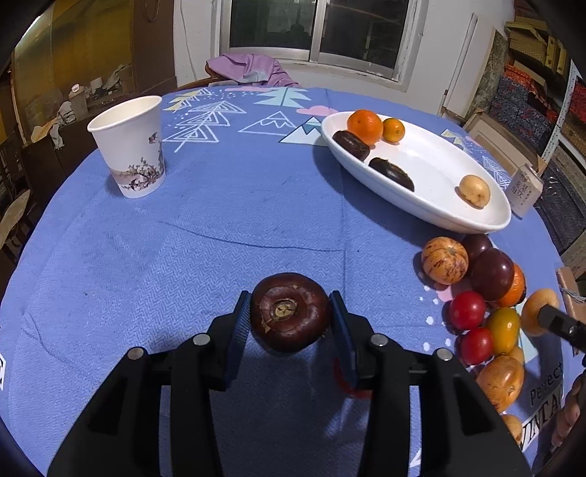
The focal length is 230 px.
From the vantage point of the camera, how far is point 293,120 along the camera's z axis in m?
0.306

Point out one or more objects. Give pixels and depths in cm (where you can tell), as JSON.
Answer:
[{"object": "plate", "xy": [440, 206]}, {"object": "dark round fruit", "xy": [289, 312], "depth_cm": 10.6}]

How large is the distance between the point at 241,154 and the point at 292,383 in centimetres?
22.2

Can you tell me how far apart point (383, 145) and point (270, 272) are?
0.249 meters

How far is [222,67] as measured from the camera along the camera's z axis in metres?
0.756

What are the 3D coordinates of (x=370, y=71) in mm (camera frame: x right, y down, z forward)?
(506, -1061, 1040)

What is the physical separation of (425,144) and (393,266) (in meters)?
0.262

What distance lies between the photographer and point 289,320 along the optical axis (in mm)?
102

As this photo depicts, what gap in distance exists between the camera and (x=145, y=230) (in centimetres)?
15.6

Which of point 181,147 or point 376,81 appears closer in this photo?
point 181,147

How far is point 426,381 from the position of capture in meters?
0.060

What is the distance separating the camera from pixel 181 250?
0.489 feet

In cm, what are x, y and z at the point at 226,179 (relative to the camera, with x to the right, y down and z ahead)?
(-6.0, -5.9, 20.3)

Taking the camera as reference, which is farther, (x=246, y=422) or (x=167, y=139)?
(x=167, y=139)

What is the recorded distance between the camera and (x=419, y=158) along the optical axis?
27.1 centimetres

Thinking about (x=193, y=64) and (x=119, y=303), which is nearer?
(x=119, y=303)

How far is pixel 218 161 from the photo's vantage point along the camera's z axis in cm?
22.2

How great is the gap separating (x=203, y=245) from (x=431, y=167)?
299 mm
